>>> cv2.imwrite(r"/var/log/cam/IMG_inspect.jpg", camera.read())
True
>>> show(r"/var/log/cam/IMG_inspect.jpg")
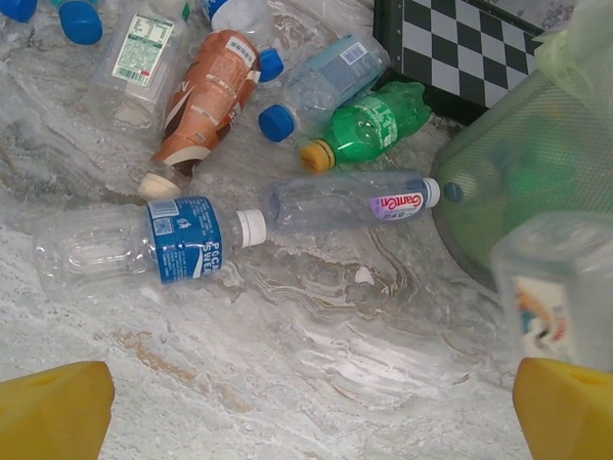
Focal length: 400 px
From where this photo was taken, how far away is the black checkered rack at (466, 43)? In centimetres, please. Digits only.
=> 51
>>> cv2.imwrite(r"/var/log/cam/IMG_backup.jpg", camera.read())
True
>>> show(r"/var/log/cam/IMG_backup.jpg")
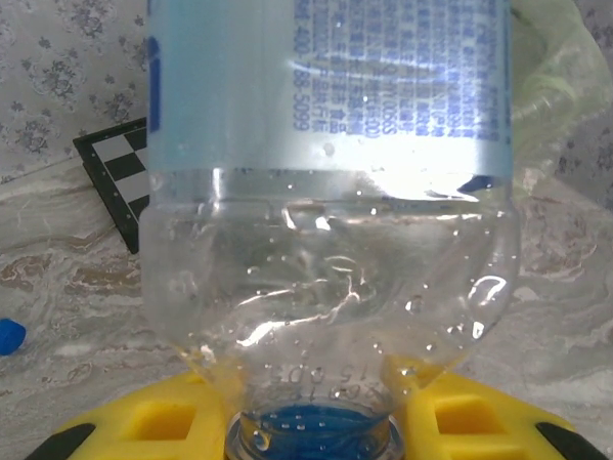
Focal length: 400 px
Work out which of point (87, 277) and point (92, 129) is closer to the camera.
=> point (87, 277)
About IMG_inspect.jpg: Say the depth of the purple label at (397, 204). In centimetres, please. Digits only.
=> 38
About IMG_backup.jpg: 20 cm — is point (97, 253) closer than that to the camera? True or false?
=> False
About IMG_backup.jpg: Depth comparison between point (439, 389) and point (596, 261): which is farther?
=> point (596, 261)
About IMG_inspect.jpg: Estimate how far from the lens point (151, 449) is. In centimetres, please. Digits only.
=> 29
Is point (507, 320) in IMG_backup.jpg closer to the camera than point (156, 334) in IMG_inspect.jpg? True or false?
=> False
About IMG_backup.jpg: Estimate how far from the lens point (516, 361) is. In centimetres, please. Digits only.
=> 43
